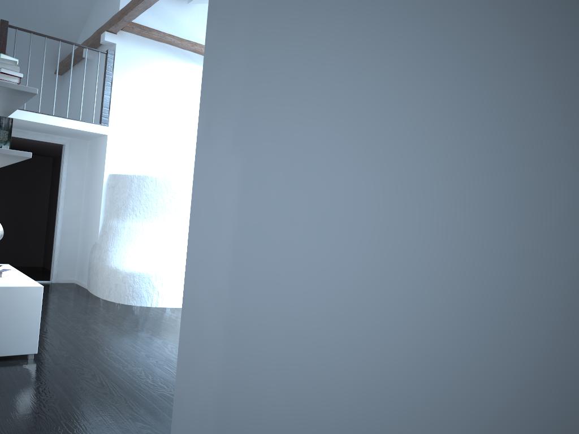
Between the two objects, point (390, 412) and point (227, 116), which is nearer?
point (390, 412)

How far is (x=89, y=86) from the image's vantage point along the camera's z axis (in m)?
7.64

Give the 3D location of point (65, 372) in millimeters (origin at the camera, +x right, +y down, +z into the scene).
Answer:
(-1457, 1009, 3258)

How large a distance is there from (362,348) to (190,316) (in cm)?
39

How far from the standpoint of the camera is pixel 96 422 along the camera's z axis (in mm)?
2514

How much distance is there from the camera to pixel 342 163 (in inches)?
22.6

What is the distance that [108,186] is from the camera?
6.74 m

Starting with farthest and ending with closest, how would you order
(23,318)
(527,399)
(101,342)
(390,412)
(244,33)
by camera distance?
(101,342), (23,318), (244,33), (390,412), (527,399)

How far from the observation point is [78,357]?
361cm

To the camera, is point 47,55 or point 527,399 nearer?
point 527,399

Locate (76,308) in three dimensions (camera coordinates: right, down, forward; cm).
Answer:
(-232, 99, 546)

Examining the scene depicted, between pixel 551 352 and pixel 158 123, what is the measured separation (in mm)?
7254

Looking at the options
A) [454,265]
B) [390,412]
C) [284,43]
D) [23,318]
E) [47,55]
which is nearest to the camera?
[454,265]

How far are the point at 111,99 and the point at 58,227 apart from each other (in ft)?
6.66

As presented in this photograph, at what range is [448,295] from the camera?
1.48 ft

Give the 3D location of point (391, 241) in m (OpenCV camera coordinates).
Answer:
(0.10, 0.02, 0.51)

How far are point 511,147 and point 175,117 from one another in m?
7.30

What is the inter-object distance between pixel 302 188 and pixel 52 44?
9.19 meters

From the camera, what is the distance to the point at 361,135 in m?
0.55

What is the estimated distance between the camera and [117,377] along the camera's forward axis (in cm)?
324

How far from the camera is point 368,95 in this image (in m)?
0.55

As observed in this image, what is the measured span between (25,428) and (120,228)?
4.26 metres

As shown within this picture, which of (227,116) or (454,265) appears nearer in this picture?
(454,265)
